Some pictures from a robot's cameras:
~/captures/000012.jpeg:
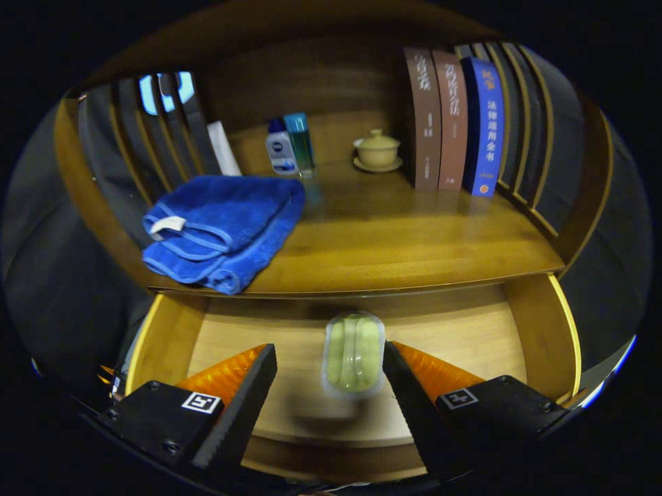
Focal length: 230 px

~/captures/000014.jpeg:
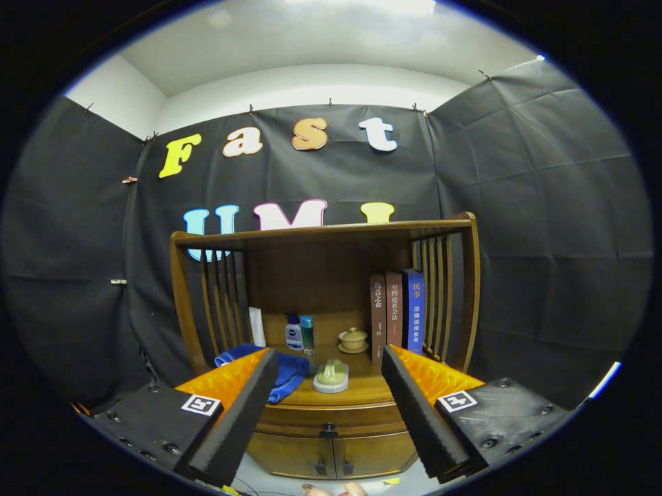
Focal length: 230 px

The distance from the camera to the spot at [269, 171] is 104.4 centimetres.
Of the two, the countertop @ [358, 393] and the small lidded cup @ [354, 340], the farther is the small lidded cup.
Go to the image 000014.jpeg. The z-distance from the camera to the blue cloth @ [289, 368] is 41.4 centimetres.
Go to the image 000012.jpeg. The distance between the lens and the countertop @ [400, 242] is 23.0 centimetres.
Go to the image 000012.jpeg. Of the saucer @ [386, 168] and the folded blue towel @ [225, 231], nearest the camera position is the folded blue towel.
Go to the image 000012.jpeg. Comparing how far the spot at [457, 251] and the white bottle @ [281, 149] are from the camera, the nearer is the spot at [457, 251].
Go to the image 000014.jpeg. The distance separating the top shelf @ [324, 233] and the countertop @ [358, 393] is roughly 37.2 centimetres.
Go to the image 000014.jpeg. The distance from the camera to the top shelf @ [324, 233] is 36.2 centimetres.
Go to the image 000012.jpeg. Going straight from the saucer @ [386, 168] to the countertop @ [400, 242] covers 19.4 centimetres.
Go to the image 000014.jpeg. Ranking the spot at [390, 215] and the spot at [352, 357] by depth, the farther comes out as the spot at [390, 215].
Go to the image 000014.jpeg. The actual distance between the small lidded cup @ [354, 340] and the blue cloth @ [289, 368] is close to 21.6 centimetres.
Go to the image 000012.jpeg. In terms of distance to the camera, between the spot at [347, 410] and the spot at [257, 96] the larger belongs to the spot at [257, 96].
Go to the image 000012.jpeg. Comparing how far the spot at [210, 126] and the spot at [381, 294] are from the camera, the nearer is the spot at [381, 294].
